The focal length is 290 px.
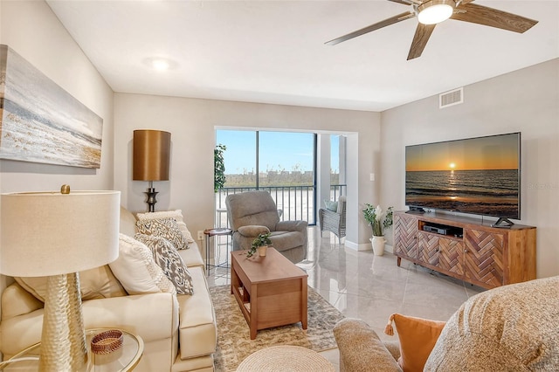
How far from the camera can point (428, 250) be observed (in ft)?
11.4

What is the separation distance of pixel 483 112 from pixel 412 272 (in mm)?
2121

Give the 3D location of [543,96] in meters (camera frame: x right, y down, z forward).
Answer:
(2.54, -0.86, 2.74)

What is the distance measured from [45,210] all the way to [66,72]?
5.58 feet

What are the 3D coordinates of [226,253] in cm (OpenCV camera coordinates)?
(-87, 111, 469)

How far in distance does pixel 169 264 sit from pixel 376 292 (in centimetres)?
225

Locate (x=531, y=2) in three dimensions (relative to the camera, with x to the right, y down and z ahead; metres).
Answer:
(1.58, -1.16, 1.79)

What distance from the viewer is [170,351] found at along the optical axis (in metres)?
1.54

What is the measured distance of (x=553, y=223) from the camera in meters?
2.69

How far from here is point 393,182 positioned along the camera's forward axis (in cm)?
461

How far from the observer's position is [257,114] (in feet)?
13.9

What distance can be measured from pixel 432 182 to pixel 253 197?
2423 millimetres

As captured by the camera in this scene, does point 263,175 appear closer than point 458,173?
No

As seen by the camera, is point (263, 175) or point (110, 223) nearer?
point (110, 223)

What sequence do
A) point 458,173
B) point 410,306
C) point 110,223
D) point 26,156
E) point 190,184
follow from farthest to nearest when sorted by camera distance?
1. point 190,184
2. point 458,173
3. point 410,306
4. point 26,156
5. point 110,223

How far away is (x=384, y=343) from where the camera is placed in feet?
4.00

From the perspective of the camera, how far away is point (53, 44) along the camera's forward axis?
74.7 inches

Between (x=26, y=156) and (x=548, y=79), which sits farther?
(x=548, y=79)

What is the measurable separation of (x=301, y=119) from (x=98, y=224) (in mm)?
3783

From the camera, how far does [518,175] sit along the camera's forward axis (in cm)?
277

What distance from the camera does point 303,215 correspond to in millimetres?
7102

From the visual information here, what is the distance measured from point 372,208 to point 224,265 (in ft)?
8.16

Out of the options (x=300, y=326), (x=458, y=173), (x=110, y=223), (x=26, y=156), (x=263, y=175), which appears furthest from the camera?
(x=263, y=175)
